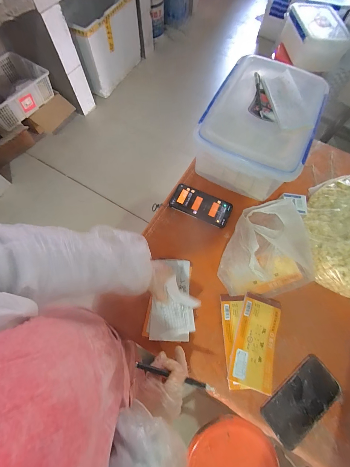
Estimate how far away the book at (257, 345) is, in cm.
44.2
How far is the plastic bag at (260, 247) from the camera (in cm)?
45.2
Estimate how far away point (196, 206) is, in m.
0.558
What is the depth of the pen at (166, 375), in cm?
34.4
